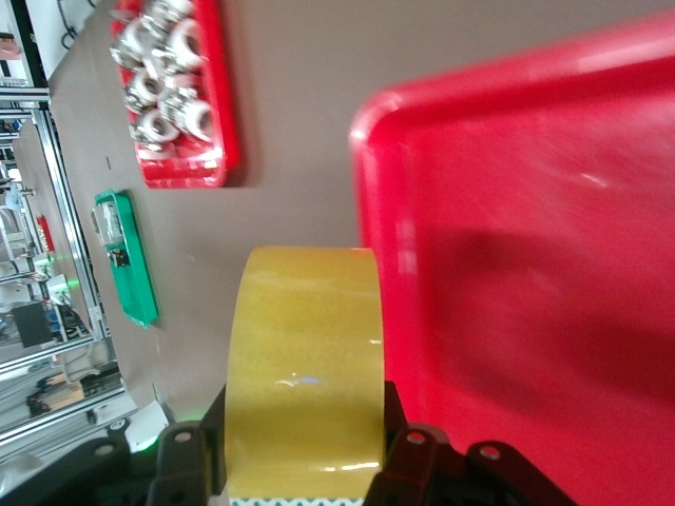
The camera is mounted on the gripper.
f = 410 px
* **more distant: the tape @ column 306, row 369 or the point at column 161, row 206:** The point at column 161, row 206
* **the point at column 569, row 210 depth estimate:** 20.6 centimeters
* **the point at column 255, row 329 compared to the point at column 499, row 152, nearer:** The point at column 255, row 329
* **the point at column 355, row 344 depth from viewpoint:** 12.2 centimeters
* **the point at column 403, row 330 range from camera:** 30.6 centimeters
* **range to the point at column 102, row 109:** 89.6 centimeters
